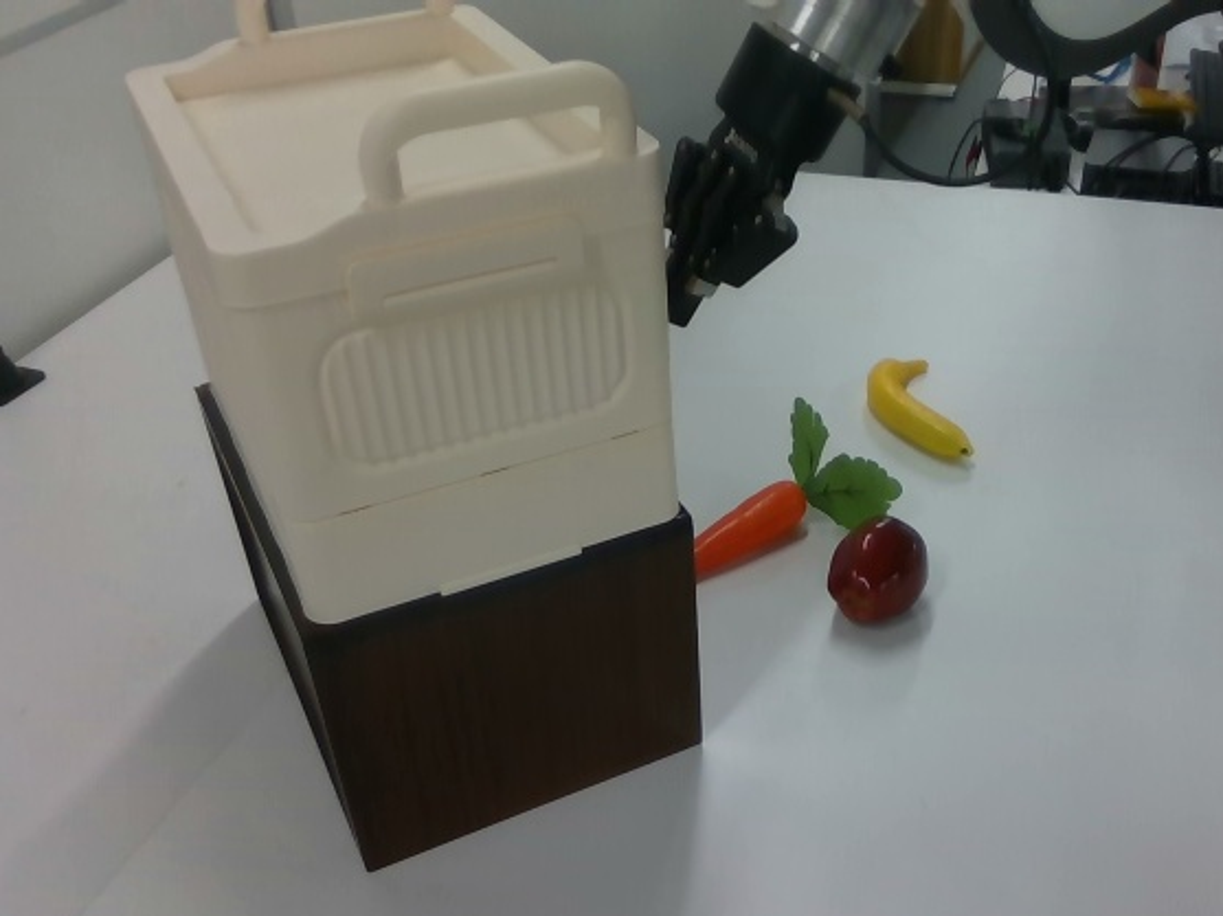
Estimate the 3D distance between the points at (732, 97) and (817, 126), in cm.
5.2
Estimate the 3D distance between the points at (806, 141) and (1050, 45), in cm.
15.8
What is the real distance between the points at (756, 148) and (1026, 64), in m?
0.17
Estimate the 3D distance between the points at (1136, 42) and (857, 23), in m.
0.15
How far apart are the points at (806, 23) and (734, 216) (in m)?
0.12
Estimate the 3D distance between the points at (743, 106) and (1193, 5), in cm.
24.4
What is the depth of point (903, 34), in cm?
75.8
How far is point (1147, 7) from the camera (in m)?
0.66
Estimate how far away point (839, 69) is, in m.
0.76
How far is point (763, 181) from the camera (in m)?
0.78
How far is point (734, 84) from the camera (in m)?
0.77
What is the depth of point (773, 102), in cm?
76.2
